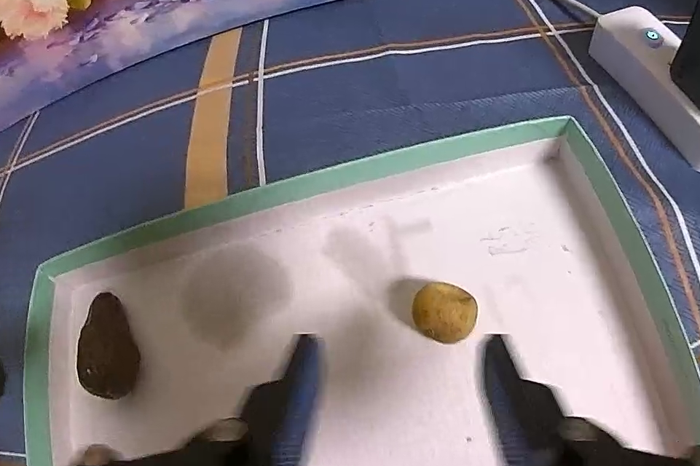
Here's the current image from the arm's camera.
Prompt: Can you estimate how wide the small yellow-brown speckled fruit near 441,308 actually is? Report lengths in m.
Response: A grasp on the small yellow-brown speckled fruit near 441,308 requires a jaw opening of about 0.026 metres.

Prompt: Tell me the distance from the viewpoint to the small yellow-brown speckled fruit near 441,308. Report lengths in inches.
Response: Along the camera's viewing axis, the small yellow-brown speckled fruit near 441,308 is 6.5 inches out.

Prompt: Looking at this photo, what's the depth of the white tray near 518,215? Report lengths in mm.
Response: In this image, the depth of the white tray near 518,215 is roughly 202 millimetres.

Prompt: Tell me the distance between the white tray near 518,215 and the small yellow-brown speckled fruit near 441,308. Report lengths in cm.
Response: Taking depth into account, the white tray near 518,215 and the small yellow-brown speckled fruit near 441,308 are 6.5 centimetres apart.

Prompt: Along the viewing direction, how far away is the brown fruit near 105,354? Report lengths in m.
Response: The estimated depth of the brown fruit near 105,354 from the camera is 0.161 metres.

